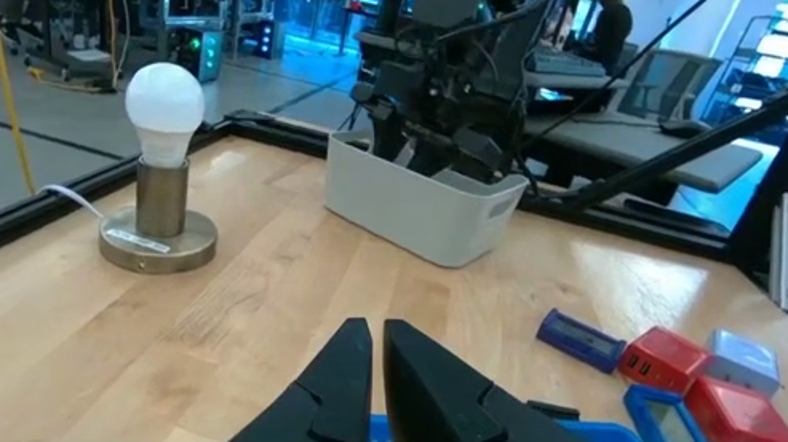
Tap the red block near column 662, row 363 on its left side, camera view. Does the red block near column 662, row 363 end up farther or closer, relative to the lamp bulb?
Farther
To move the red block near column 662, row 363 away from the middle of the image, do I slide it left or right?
Right
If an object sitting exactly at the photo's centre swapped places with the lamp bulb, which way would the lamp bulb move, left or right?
Right
